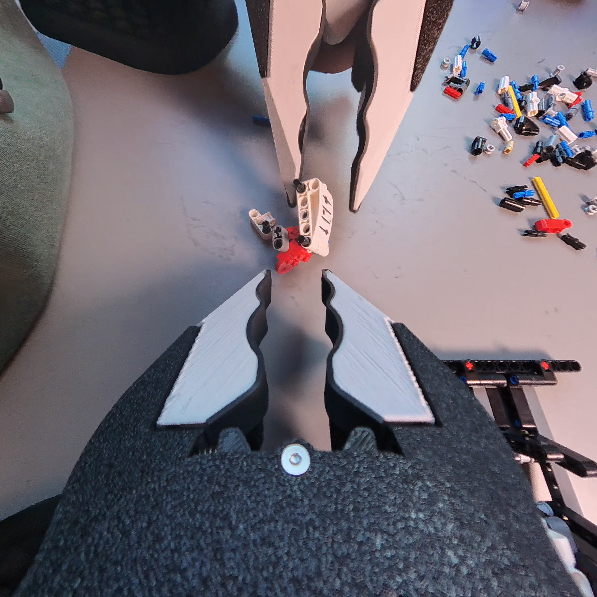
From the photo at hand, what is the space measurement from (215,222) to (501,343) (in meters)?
0.217

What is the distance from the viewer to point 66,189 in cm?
17.9

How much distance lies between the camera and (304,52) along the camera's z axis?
12.4cm

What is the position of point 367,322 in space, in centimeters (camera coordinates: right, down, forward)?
(2.6, 0.9, 9.6)

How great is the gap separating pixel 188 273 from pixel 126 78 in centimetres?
19.7

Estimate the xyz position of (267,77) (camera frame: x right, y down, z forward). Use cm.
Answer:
(-1.6, -11.3, 12.8)

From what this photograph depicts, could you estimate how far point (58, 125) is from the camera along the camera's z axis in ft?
0.584

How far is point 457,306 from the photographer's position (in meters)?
0.176

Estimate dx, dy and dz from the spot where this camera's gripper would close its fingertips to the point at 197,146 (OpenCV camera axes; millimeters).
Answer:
(-82, -109, 50)

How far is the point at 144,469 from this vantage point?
54mm

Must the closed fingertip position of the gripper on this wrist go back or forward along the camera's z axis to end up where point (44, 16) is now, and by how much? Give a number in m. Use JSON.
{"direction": "forward", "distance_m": 0.063}

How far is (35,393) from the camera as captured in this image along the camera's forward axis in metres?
0.143

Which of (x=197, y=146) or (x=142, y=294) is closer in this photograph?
(x=142, y=294)

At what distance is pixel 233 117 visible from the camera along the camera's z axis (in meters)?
0.214

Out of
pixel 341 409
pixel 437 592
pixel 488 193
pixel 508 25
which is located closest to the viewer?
pixel 437 592

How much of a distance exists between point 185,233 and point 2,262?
0.313 feet

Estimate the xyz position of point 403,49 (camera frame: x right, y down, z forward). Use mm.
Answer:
(52, -123, 124)

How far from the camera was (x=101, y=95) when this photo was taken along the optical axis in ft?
0.693

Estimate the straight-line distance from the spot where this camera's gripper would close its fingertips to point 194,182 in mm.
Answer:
117

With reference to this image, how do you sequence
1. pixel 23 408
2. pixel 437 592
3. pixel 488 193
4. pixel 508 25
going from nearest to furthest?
pixel 437 592 < pixel 23 408 < pixel 488 193 < pixel 508 25

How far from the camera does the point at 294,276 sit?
0.175 m

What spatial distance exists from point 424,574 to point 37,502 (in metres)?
0.187

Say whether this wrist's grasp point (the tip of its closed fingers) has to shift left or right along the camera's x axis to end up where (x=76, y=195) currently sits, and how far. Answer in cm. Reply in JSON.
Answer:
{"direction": "left", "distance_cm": 16.2}

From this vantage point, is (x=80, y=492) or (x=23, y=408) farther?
(x=23, y=408)

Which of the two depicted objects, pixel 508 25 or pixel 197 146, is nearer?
pixel 197 146

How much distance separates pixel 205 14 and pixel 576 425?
0.424 meters

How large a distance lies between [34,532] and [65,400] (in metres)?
0.058
